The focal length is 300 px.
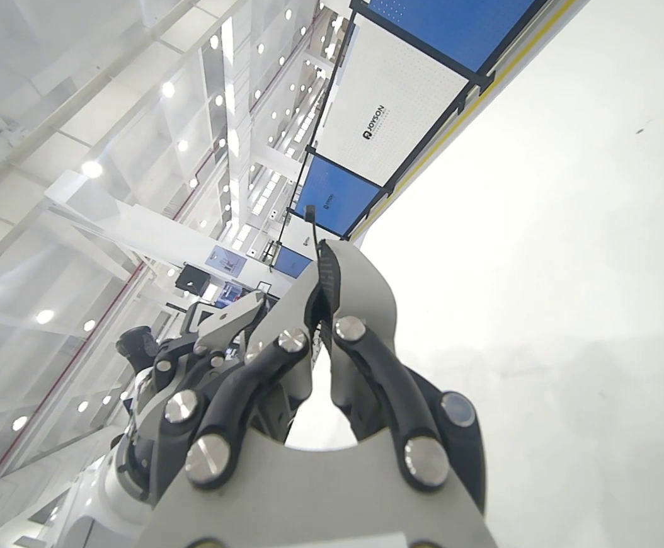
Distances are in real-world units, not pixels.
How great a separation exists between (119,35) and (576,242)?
5.91 m

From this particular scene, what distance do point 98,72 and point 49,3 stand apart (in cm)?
80.5

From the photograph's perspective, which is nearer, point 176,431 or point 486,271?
point 176,431

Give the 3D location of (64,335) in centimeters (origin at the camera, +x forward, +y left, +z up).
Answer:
(468.6, 450.7, -102.7)

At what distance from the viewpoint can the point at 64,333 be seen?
4.67 meters

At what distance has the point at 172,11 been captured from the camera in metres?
3.95

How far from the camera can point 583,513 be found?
0.403 ft

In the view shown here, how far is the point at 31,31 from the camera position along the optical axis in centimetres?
301.6

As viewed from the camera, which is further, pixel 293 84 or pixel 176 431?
pixel 293 84

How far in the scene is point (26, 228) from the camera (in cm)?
330.5

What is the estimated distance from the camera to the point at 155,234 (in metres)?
4.26

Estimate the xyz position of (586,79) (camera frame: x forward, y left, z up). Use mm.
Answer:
(230, -210, 161)

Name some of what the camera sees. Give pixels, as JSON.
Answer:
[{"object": "zip tie", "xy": [315, 228]}]

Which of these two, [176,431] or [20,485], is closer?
[176,431]

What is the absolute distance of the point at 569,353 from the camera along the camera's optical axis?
156mm

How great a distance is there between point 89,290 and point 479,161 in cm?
635.3

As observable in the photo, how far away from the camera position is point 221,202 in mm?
6297

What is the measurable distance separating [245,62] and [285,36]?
1395mm
